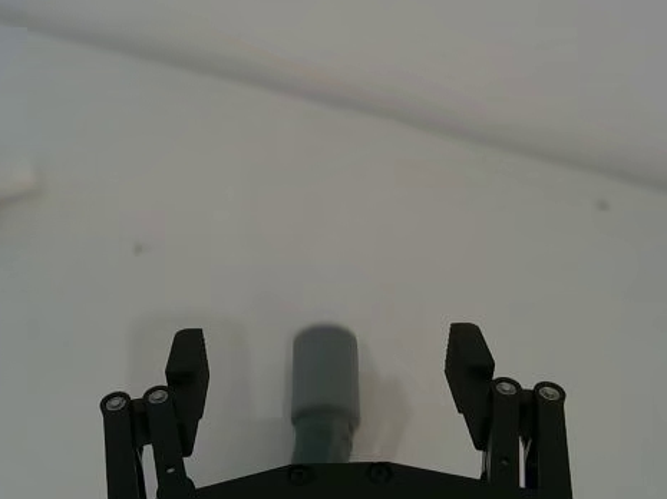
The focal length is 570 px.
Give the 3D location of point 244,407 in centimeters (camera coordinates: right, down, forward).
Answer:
(-3.8, 6.7, 23.4)

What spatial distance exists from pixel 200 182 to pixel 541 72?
201 mm

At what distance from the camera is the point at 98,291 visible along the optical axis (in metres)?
0.261

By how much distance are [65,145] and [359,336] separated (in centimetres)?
20.5

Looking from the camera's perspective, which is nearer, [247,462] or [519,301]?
[247,462]

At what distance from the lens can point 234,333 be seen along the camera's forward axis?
0.257 meters

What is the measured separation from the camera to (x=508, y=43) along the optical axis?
0.321 meters

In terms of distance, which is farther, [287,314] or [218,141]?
[218,141]

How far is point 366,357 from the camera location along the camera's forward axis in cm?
25.7

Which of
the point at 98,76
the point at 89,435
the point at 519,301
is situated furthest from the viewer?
the point at 98,76

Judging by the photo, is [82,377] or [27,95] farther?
[27,95]

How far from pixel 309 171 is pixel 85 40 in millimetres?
205

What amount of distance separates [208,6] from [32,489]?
294 millimetres

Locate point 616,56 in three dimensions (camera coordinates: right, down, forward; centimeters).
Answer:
(14.8, -10.1, 30.8)

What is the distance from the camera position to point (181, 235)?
0.290m

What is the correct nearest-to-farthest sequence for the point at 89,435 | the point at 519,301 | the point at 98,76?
the point at 89,435
the point at 519,301
the point at 98,76

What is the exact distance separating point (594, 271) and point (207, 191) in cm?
21.5

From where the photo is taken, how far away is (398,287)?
0.286 metres

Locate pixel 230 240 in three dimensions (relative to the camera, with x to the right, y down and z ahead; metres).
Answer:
(-0.054, -0.005, 0.292)

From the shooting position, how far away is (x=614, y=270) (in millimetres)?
311

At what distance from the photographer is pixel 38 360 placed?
23.5 centimetres

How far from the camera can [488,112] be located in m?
0.352

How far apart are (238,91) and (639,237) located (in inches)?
10.36
